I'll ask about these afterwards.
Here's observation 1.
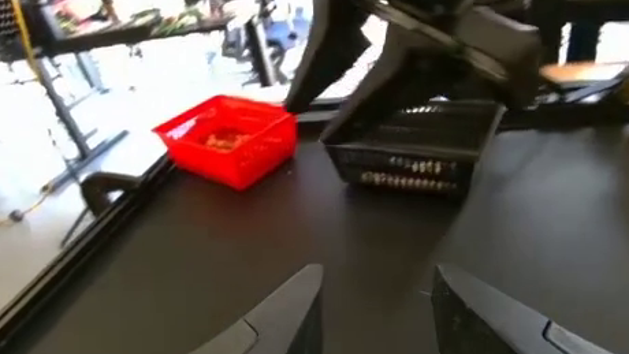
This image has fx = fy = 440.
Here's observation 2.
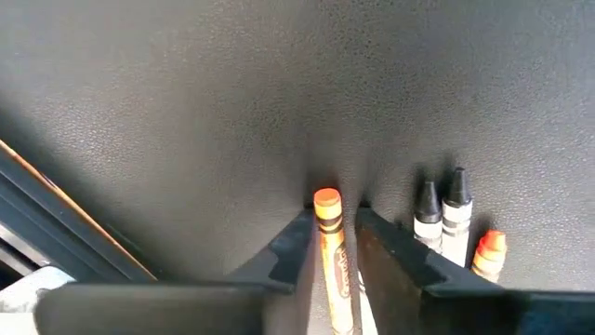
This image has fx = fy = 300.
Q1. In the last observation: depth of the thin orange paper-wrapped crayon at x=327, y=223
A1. It's 3.7 inches away.

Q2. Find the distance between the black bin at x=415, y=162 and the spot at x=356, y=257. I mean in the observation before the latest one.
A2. approx 4.0 inches

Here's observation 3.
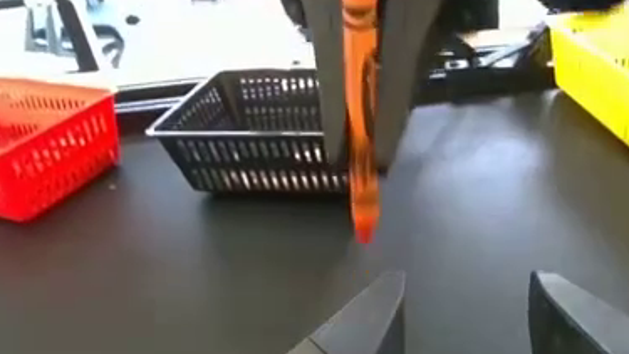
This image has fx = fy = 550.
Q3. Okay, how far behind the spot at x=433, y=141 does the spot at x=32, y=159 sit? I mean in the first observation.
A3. Roughly 106.1 inches farther from the camera.

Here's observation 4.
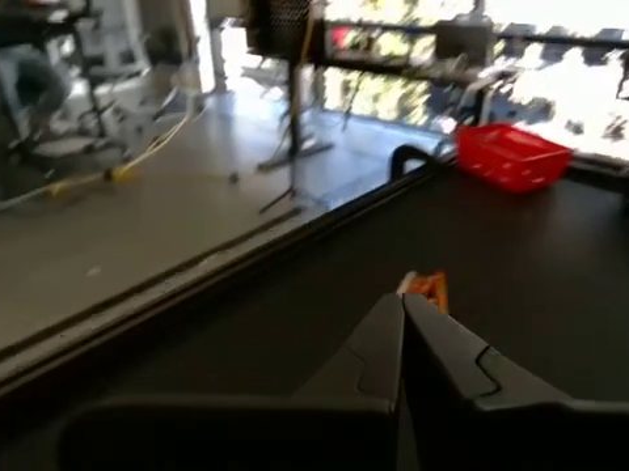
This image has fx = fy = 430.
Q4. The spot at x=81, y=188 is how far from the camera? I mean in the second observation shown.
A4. It's 4.4 inches away.

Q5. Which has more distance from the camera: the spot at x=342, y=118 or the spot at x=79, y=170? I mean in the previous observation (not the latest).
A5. The spot at x=79, y=170 is deeper.

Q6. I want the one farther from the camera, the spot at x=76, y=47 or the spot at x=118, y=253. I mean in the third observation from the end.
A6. Farther: the spot at x=118, y=253

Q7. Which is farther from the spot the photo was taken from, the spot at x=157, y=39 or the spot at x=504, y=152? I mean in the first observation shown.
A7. the spot at x=157, y=39

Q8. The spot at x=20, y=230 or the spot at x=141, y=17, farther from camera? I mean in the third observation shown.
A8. Farther: the spot at x=141, y=17

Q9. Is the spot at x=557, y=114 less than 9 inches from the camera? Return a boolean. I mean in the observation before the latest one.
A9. false

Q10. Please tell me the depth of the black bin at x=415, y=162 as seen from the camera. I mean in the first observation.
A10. Looks like 15.4 inches.

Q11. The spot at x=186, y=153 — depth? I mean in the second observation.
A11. Roughly 3.7 inches from the viewpoint.

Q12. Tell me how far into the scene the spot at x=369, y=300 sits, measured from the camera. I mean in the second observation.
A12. The camera is 3.5 inches from the spot at x=369, y=300.

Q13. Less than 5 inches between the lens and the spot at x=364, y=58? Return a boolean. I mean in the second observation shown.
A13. true

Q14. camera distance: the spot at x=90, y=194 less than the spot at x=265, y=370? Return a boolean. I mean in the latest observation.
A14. false

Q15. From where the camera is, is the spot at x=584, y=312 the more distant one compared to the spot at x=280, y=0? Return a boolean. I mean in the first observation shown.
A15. false

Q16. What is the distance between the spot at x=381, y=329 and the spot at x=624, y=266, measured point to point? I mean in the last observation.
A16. Around 18.4 inches.

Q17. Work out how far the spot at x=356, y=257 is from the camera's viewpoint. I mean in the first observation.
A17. It's 14.3 inches away.

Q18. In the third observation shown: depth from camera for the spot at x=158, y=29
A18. I'd estimate 91.2 inches.

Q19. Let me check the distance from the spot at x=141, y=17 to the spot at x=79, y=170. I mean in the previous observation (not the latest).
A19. The distance is about 80.5 inches.

